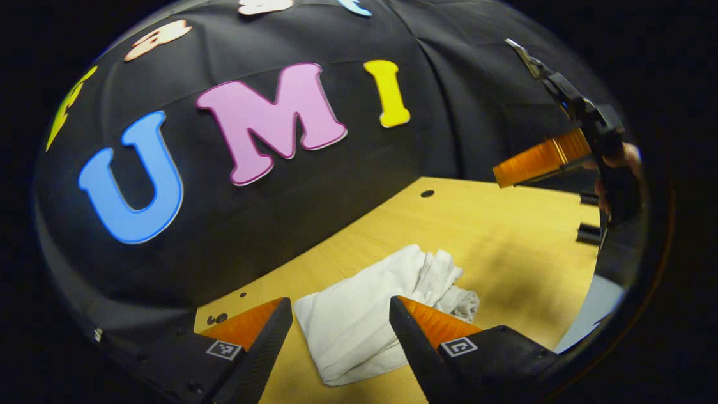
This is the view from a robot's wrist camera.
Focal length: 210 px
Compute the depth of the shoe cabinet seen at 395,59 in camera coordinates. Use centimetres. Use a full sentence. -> No shoe cabinet in view, so I can't say.
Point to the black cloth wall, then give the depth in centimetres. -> 288,218, 52.5 cm
